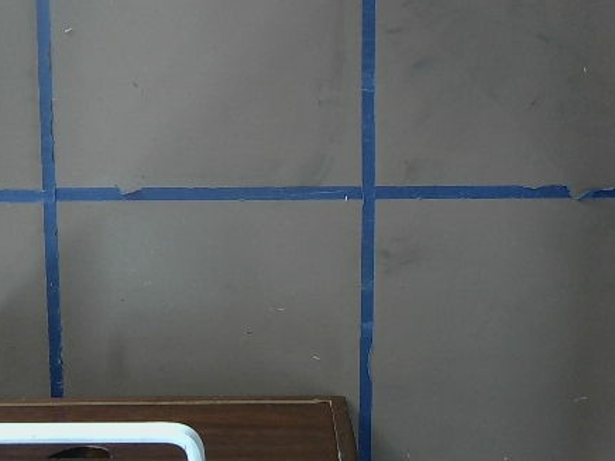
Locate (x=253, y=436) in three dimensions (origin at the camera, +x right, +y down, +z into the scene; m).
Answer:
(-0.036, 0.135, 0.426)

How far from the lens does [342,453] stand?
1.302 ft

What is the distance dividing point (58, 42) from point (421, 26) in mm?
268

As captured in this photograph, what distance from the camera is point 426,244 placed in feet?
1.64

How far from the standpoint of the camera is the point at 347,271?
501 mm

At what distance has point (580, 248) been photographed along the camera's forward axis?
1.644 ft

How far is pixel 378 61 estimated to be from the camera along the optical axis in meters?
0.49

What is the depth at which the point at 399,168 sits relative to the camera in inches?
19.51

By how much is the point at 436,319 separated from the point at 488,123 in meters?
0.15

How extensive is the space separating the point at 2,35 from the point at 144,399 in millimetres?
293

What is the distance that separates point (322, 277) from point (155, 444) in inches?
6.81

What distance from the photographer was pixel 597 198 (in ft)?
1.63

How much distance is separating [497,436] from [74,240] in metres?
0.36

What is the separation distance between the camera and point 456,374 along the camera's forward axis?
0.51 meters

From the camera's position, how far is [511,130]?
0.49m

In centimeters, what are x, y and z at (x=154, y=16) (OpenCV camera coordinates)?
(-11.3, -15.8, 48.6)

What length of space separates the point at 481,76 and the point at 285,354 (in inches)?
10.09

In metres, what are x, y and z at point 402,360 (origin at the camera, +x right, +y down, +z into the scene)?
(0.074, 0.101, 0.507)
